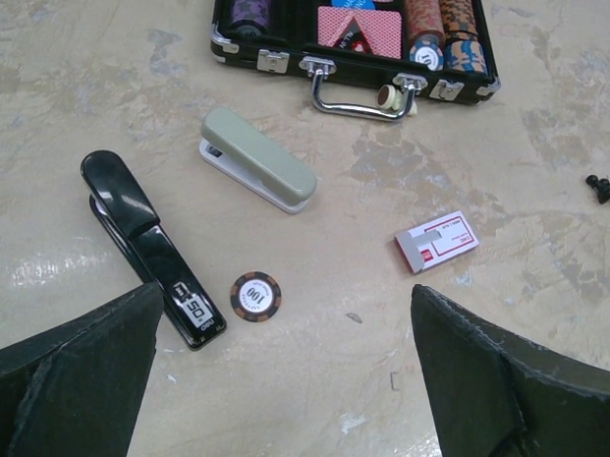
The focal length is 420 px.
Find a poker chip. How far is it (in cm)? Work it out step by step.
Location: (254, 290)
Edge pixels: (230, 296), (281, 296)
Apparent size = 281 - 230 = 51 px
Real size ≈ 4.0 cm
Distance from the camera = focal length × real size / apparent size = 420 × 4.0 / 51 = 32.9 cm
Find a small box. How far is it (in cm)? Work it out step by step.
Location: (439, 240)
Edge pixels: (429, 221), (445, 260)
Apparent size = √((445 - 429)² + (260 - 221)²) = 42 px
Real size ≈ 3.7 cm
Distance from the camera = focal length × real size / apparent size = 420 × 3.7 / 42 = 37.0 cm
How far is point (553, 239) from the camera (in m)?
0.42
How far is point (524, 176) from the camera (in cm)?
44.7
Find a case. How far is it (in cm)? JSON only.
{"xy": [283, 51], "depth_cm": 39.1}
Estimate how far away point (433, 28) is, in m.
0.44
